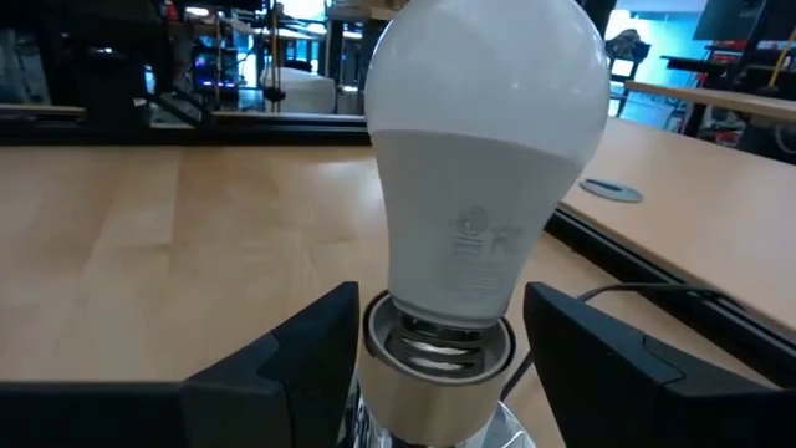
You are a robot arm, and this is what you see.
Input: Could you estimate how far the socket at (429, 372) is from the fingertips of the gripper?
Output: 2.2 centimeters in a straight line.
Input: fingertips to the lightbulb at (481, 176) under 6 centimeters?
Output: Yes
